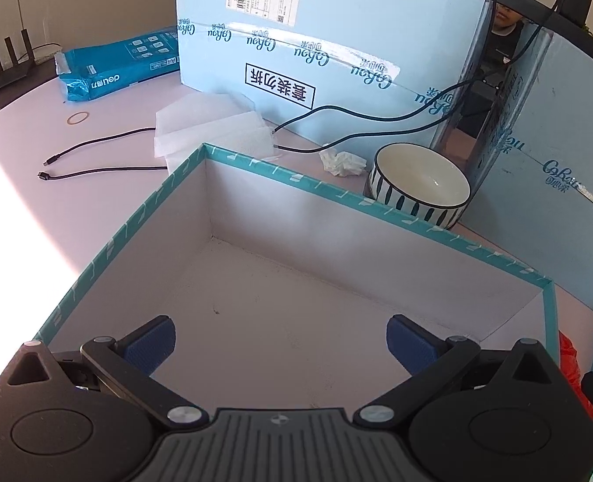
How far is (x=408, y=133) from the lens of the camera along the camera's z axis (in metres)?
0.35

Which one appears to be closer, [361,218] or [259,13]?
[361,218]

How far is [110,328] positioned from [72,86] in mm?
533

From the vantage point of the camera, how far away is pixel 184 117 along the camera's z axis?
1.405ft

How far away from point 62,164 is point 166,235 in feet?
0.98

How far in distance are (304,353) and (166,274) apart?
0.450ft

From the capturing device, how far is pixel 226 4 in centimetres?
38.3

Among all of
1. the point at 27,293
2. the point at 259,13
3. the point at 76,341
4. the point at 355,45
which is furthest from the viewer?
the point at 259,13

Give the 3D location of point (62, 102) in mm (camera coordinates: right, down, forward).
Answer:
(-473, -287, 498)

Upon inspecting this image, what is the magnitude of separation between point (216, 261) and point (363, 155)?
23.1 centimetres

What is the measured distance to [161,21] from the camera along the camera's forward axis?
1604 millimetres

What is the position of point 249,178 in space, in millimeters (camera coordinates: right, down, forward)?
(-37, -49, 253)

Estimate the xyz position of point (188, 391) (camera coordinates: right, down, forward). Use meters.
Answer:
(-0.086, 0.121, 0.234)

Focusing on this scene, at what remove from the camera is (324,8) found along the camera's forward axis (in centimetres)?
31.6

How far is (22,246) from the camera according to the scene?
0.948ft

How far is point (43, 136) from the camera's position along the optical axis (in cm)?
42.2

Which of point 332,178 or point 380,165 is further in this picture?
point 332,178

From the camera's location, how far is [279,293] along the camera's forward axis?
30.1 centimetres

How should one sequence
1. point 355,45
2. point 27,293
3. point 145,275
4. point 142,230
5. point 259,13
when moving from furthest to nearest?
1. point 259,13
2. point 355,45
3. point 27,293
4. point 145,275
5. point 142,230

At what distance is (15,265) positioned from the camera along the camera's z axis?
0.27 m

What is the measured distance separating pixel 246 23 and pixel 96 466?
1.635 ft

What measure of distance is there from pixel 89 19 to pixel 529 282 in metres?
2.03

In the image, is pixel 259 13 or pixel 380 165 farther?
pixel 259 13
